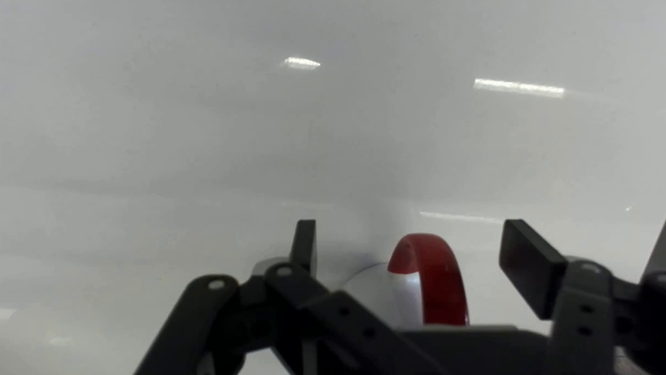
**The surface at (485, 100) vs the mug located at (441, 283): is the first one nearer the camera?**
no

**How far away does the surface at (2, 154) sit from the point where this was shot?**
about 21.7 centimeters

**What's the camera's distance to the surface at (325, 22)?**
about 19.4 centimeters

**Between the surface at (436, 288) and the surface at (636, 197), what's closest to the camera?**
the surface at (436, 288)

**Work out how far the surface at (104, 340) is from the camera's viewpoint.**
about 26.2 centimeters

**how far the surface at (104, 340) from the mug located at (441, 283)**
about 23.1 centimeters

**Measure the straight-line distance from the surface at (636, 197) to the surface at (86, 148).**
about 30.6 centimeters

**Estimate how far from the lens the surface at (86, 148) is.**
about 21.6 centimeters

